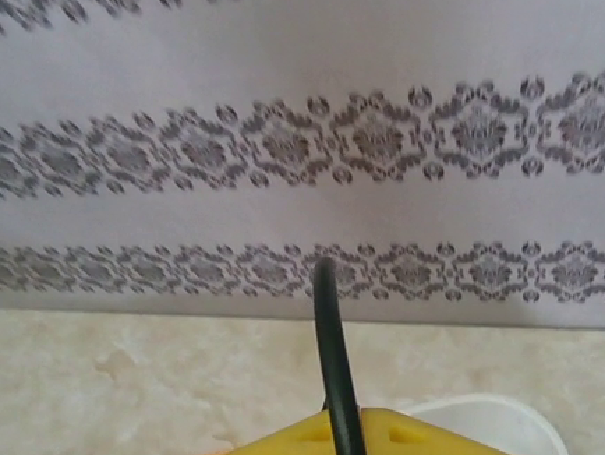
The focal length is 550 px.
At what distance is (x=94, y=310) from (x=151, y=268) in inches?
5.25

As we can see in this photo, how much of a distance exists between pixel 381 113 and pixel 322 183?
7.3 cm

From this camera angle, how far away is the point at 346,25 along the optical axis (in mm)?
275

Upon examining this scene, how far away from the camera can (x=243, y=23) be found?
290 millimetres

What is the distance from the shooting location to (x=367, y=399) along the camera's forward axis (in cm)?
43.6

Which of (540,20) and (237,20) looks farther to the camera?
(237,20)

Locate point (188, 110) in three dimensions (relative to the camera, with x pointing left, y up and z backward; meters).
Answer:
(0.070, 0.072, -0.347)

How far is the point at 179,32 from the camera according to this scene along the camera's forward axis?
30.4 centimetres

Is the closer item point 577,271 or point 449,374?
point 577,271

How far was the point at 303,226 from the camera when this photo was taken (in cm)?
40.8

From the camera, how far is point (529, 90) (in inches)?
10.85

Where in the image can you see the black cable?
(332, 334)

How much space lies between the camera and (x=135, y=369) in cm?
52.9

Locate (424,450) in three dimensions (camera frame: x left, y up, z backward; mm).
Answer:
(-17, -30, -73)

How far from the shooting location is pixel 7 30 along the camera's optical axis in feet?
1.089

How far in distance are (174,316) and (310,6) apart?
0.370 meters

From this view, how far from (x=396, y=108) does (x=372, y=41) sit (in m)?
0.043

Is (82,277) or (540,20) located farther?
(82,277)
